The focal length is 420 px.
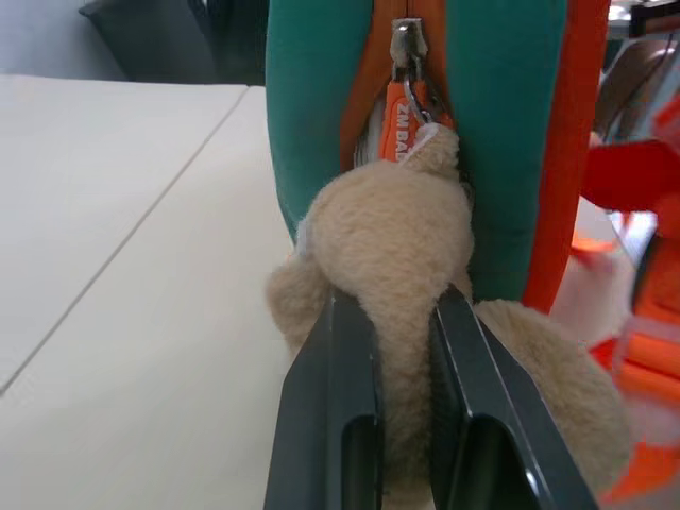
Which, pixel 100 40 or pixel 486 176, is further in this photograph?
pixel 100 40

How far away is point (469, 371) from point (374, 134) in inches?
3.29

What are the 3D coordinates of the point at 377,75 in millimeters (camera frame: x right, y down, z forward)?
(10, -49, 114)

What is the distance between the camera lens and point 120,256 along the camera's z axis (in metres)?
0.33

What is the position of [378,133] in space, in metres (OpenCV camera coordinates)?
(0.011, -0.036, 0.123)

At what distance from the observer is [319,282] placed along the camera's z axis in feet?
0.29

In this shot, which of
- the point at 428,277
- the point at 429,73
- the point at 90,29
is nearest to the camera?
the point at 428,277

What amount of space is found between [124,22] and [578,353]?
1.01 meters

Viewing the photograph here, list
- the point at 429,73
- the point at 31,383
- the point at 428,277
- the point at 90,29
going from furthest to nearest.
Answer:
1. the point at 90,29
2. the point at 31,383
3. the point at 429,73
4. the point at 428,277

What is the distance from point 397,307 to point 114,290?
0.965 ft

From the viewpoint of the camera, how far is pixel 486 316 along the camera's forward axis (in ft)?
0.28

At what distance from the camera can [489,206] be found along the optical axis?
0.354ft

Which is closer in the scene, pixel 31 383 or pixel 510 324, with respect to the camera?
pixel 510 324

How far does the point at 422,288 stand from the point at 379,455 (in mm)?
28

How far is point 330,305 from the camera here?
74 mm

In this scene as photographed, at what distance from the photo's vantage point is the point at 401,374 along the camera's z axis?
0.07 metres

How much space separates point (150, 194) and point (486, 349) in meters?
0.39

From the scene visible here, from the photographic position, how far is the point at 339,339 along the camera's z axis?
2.55 inches

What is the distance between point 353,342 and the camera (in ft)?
0.21

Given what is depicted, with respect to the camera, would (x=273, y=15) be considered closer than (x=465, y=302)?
No

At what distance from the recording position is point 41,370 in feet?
0.84

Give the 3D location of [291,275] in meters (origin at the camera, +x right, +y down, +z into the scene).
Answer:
(-0.011, 0.004, 0.096)
